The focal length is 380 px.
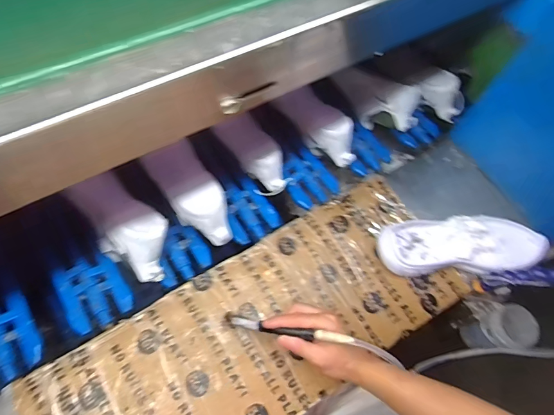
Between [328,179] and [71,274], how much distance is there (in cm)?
47.9

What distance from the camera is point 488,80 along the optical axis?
754 millimetres

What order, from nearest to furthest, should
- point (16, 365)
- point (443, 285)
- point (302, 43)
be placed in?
point (16, 365) < point (443, 285) < point (302, 43)

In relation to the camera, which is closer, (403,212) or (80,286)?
(80,286)

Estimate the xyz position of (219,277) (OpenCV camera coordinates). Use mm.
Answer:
(-91, 110, 608)

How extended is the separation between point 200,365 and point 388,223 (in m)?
0.39

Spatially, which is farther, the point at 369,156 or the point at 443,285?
the point at 369,156

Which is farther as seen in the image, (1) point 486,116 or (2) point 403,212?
(1) point 486,116

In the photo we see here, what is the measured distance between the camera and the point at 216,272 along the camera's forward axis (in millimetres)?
613

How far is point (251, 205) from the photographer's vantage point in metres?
0.70

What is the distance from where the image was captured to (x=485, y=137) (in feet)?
2.78

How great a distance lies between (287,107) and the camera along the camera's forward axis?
2.576 ft

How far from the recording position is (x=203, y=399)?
53.5 cm

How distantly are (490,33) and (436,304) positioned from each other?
0.49 metres

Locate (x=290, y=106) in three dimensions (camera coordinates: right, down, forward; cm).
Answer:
(2.8, -20.9, 78.5)

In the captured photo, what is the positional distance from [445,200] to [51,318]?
71.7 centimetres

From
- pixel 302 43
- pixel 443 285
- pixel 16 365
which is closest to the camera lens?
pixel 16 365

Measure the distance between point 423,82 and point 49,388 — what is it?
843 mm

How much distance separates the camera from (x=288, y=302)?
600mm

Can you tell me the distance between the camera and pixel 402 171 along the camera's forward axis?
2.507ft

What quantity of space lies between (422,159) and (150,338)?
0.58 metres

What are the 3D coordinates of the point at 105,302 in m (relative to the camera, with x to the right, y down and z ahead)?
(-0.272, 0.151, 0.612)

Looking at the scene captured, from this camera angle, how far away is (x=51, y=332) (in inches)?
23.32
